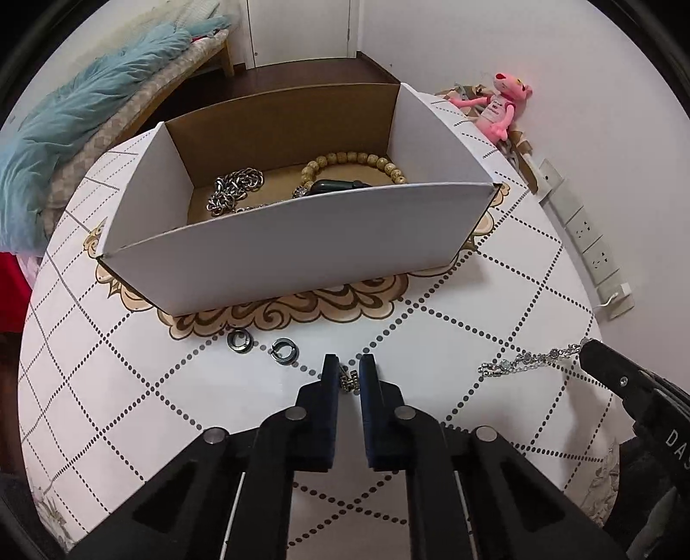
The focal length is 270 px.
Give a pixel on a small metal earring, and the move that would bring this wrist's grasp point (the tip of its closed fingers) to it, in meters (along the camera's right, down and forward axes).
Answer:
[348,381], offset (0.001, 0.010, -0.004)

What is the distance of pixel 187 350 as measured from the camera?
0.128 metres

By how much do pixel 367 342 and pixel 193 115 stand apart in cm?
18.7

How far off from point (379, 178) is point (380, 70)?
1828 mm

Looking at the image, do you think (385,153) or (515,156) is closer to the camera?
(385,153)

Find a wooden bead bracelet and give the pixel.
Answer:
[352, 157]

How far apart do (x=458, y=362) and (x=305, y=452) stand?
0.325 ft

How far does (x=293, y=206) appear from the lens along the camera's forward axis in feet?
0.280

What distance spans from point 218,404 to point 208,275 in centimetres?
6.7

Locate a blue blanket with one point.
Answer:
(82, 116)

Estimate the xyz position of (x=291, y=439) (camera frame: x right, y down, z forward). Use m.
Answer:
(-0.016, 0.043, 0.067)

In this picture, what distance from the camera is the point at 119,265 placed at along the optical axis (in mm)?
80

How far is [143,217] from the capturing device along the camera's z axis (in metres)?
0.109

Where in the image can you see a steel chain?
[235,190]

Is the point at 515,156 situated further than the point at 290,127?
Yes

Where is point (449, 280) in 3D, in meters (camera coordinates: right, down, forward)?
(0.063, -0.007, 0.155)

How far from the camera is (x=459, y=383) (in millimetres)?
127

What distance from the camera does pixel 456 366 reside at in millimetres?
131

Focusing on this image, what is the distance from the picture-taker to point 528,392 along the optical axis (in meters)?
0.123

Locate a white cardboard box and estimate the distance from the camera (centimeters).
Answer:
[302,254], 11.4 centimeters

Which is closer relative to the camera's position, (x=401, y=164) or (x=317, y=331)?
(x=317, y=331)

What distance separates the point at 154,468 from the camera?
3.72 inches
